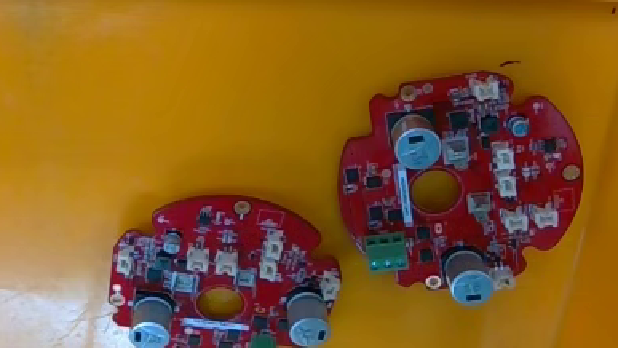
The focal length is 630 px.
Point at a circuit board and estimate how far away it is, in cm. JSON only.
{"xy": [511, 179], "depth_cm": 23.3}
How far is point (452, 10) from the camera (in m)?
0.228
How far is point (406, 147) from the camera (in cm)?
22.2
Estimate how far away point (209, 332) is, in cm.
26.6
